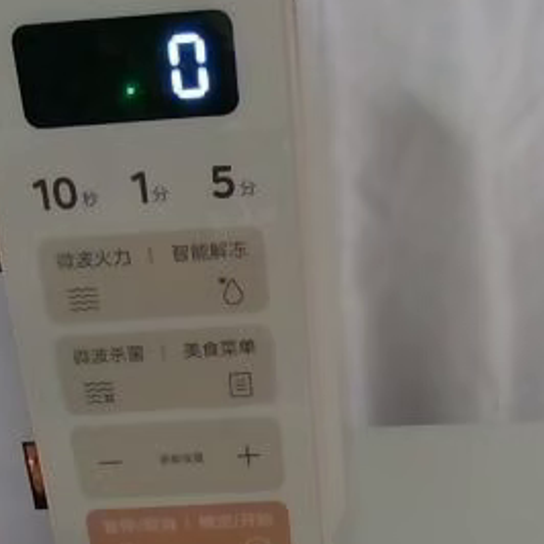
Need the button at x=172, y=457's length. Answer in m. 0.058 metres
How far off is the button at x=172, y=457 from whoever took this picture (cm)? 22.8 centimetres
